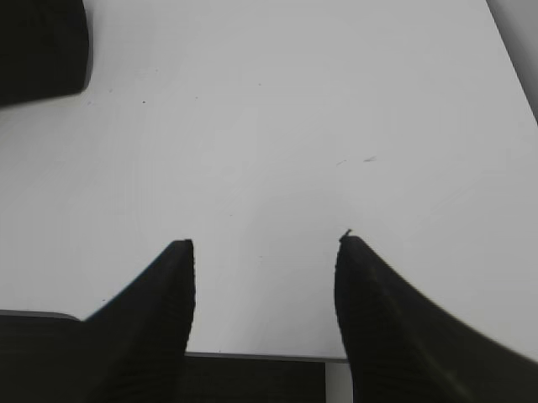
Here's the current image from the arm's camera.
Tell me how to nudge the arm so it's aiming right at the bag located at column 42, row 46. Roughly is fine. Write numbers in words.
twenty centimetres to the left; three centimetres up

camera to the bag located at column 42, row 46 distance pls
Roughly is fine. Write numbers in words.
thirty-nine centimetres

